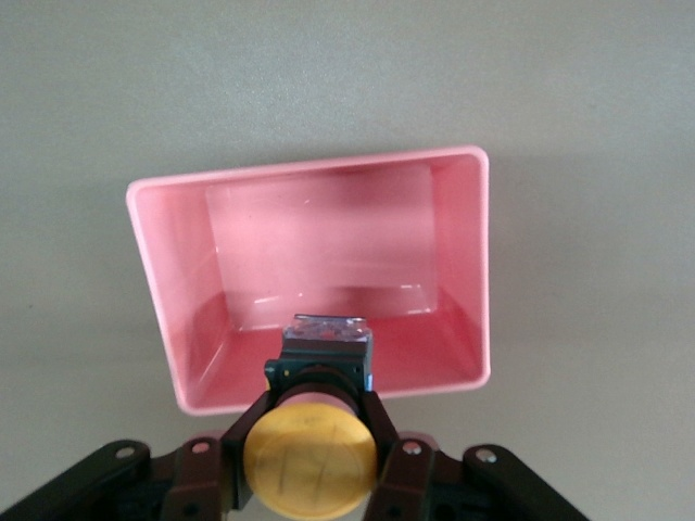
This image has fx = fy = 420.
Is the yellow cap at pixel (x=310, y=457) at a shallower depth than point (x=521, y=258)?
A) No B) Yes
B
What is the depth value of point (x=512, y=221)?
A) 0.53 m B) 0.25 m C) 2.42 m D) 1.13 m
B
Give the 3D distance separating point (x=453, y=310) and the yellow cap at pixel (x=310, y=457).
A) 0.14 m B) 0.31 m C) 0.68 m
A
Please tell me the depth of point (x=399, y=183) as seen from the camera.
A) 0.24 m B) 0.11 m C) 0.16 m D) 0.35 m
A
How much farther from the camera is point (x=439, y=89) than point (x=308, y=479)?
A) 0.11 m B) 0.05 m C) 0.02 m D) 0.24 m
A
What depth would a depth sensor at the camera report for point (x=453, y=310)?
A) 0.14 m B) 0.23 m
B
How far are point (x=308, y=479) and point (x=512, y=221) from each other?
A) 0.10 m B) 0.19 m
B
